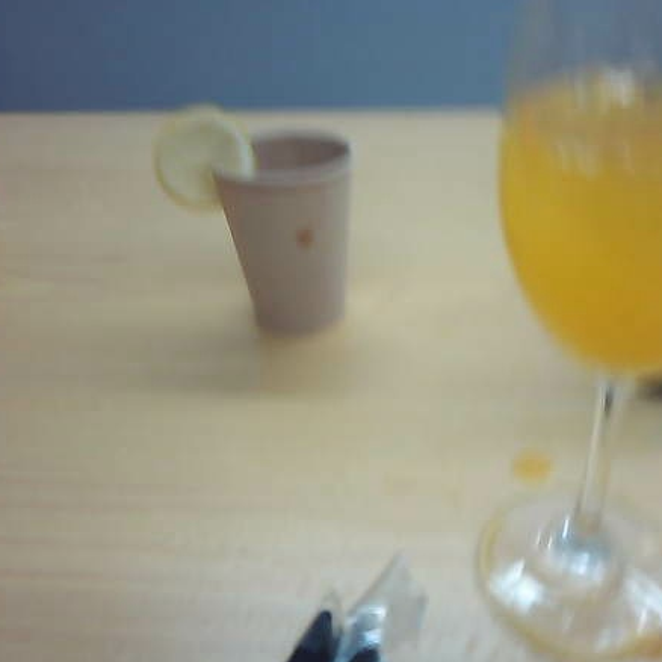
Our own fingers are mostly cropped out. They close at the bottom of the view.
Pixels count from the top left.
The beige paper cup left of the gripper? (Y/N)
Answer:
Y.
Is the gripper to the left of the juice at (659, 203) in the image? (Y/N)
Answer:
Y.
How far away along the pointing direction is the juice at (659, 203) from the gripper fingertips?
Answer:
Approximately 0.07 m.
how much further does the gripper need to advance to be level with the beige paper cup
Answer:
Approximately 0.27 m.
